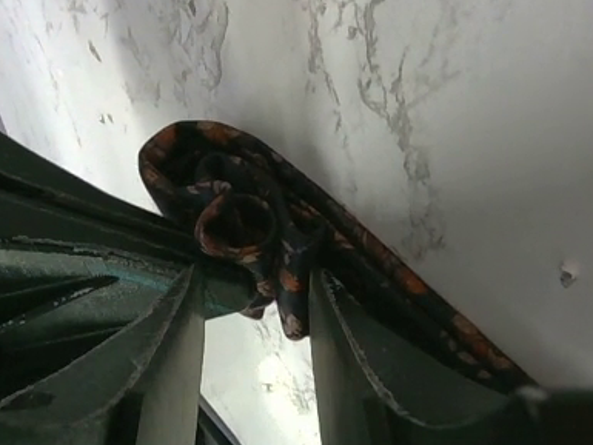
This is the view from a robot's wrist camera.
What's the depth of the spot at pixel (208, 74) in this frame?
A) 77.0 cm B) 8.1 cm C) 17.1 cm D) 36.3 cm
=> C
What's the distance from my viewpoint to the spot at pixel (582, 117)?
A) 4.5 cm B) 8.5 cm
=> B
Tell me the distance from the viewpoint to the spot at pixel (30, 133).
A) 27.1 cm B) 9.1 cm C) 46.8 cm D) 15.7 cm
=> C
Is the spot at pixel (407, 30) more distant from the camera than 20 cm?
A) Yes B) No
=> B
